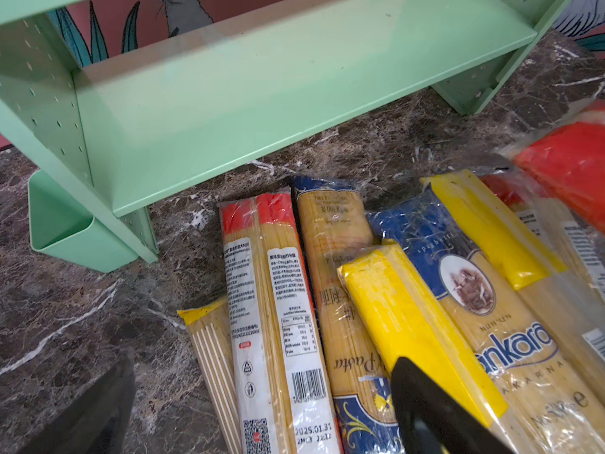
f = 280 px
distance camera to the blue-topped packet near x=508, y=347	0.27 m
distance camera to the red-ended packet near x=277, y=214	0.30 m
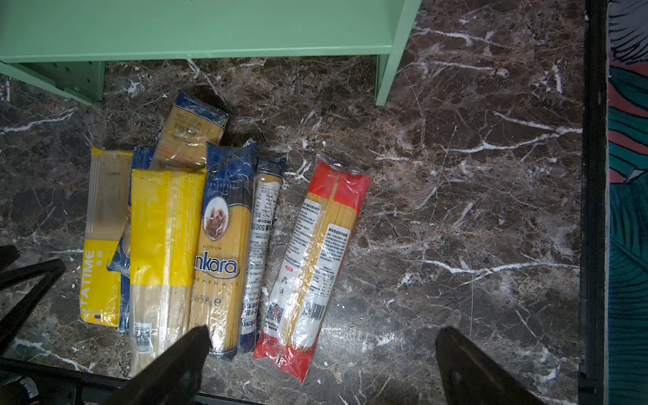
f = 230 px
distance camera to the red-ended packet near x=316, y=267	0.31 m
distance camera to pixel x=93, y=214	0.36 m
